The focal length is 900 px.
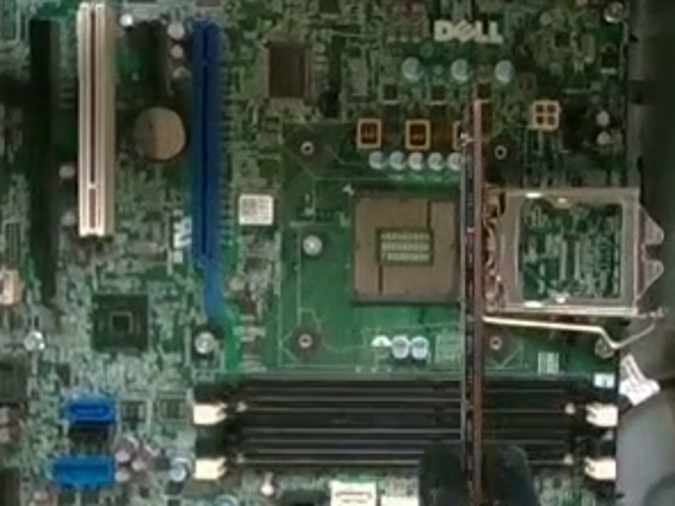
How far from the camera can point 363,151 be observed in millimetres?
352

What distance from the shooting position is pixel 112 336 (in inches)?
14.20

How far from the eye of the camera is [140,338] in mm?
360

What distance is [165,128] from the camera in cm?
34.8

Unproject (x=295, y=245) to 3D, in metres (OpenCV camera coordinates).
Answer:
(-0.016, -0.003, 0.356)

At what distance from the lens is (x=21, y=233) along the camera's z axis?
1.177 ft

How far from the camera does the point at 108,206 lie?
13.77 inches

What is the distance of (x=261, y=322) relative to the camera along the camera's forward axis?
0.359 metres

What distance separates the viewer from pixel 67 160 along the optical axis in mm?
347

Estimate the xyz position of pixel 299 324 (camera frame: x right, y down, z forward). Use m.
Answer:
(-0.014, 0.028, 0.358)

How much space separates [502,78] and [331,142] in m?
0.070

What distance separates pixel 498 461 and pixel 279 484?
222 mm

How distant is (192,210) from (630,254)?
166mm

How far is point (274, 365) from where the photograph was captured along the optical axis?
35.9 cm

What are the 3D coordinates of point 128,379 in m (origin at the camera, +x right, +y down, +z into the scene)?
(-0.081, 0.050, 0.362)

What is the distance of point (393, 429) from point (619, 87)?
0.160 m

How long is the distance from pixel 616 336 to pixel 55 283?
0.222m

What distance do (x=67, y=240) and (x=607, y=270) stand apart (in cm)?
21.2
